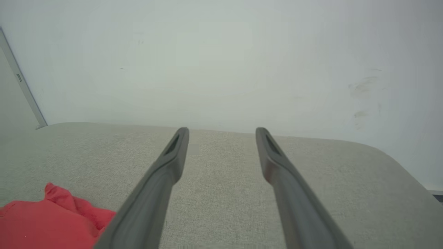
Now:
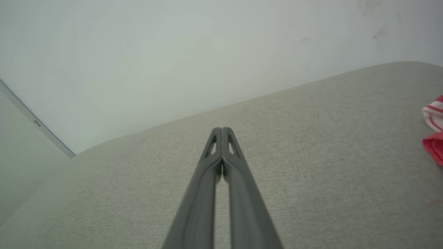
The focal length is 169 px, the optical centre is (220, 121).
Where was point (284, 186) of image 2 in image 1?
[237, 232]
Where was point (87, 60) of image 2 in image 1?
[96, 39]
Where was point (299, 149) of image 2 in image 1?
[261, 201]
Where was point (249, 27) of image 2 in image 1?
[255, 70]
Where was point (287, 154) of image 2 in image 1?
[249, 202]
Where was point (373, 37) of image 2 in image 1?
[354, 115]
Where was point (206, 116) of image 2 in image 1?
[191, 135]
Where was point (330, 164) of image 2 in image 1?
[280, 224]
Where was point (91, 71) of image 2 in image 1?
[95, 50]
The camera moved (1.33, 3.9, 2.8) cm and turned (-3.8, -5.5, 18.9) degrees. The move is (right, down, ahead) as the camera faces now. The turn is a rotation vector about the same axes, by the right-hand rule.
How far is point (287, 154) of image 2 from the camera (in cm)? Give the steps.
In image 1: (249, 202)
Lens distortion: small
With the camera's turn undone = (249, 202) rotated by (3.8, 5.5, -18.9) degrees = (288, 175)
Shift in y = 175 - 154 = 21 px
Pixels from centre = 175 - 121 = 54 px
Depth = (focal length * move down - pixels from centre * move ahead) / shift = (169 * 3.9 - 54 * 2.8) / 21 = (659.1 - 151.2) / 21 = 507.9 / 21 = 24.2 cm
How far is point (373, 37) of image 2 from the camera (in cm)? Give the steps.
In image 1: (354, 115)
Lens distortion: too large to triangulate
Estimated depth ~ 47.5 cm
